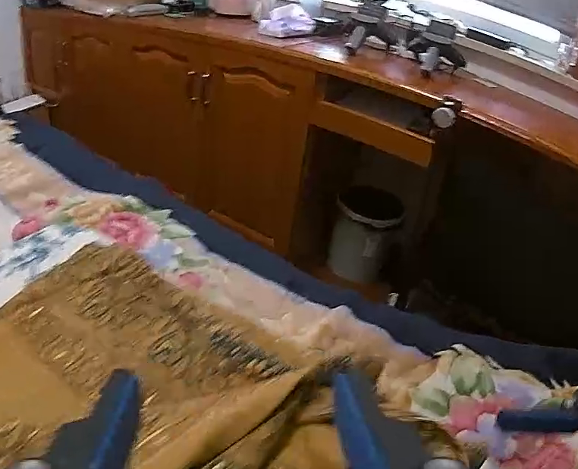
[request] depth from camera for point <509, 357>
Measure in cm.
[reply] 69.1 cm
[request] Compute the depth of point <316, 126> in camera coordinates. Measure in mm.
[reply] 1280 mm
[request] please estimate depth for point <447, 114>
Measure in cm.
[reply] 62.4 cm
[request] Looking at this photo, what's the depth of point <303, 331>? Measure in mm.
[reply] 703 mm
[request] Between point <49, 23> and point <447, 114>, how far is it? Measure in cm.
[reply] 174.2 cm
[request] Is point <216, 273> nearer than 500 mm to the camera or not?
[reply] no
